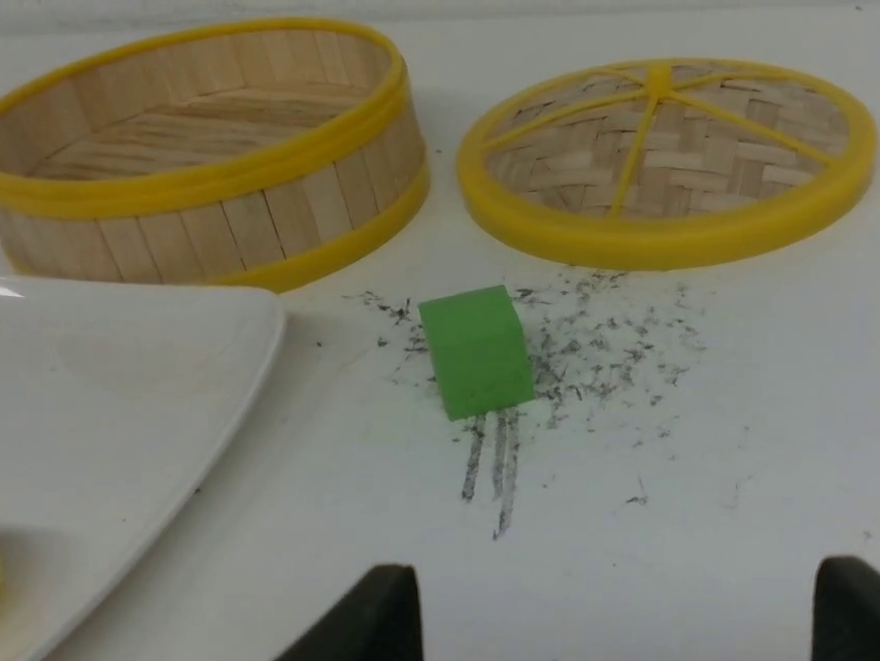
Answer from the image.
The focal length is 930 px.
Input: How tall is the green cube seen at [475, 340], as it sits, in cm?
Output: 3.4 cm
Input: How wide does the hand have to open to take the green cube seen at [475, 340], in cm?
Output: 3.5 cm
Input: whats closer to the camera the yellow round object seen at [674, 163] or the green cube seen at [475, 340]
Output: the green cube
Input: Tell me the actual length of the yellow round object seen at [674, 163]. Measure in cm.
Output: 21.2 cm
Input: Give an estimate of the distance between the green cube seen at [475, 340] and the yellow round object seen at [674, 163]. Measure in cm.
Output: 16.6 cm
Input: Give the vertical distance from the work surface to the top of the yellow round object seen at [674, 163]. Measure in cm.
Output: 4.0 cm
